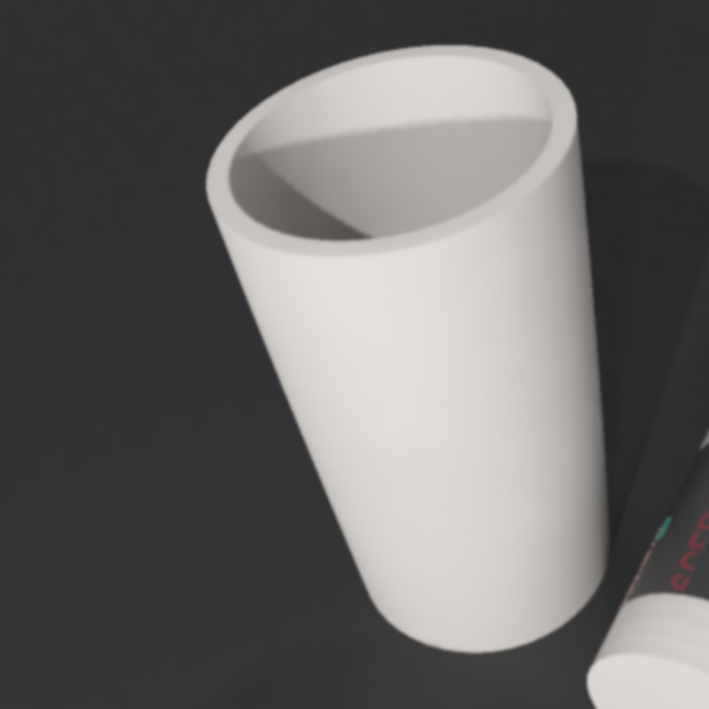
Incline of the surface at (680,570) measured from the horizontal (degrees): 25
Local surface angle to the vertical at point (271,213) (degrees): 1
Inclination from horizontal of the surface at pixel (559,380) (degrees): 89
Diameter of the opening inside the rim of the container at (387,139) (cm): 6.3
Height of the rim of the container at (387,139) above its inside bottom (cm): 12.1
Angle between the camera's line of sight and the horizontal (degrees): 41
